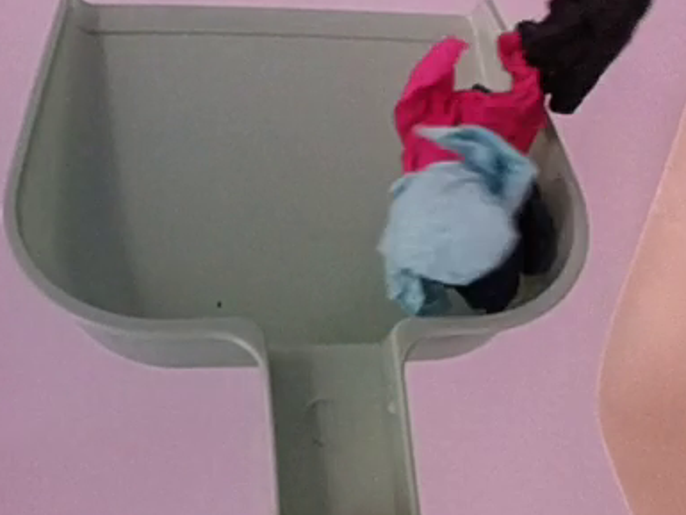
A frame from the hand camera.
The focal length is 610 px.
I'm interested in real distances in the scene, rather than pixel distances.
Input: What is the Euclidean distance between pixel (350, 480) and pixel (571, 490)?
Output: 43.2 cm
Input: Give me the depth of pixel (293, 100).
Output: 17.2 cm
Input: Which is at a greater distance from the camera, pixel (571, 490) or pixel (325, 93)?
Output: pixel (571, 490)
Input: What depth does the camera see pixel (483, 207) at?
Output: 14.7 cm
